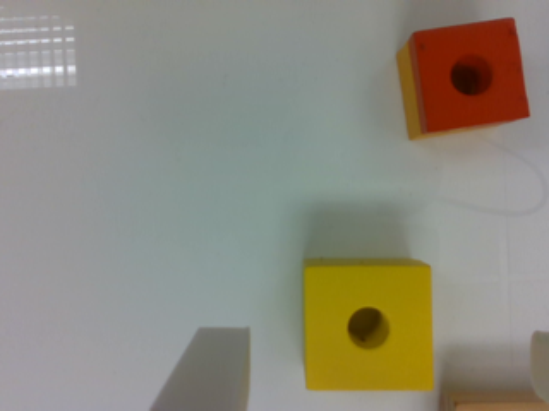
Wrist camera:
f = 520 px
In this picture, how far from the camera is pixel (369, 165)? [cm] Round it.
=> The depth is 23 cm.
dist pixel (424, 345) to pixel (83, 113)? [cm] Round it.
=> Somewhere around 17 cm.
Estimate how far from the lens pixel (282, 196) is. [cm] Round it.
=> The camera is 23 cm from pixel (282, 196).
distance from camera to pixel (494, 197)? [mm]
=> That's 235 mm.
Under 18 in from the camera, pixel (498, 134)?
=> yep
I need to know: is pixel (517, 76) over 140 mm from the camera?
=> yep
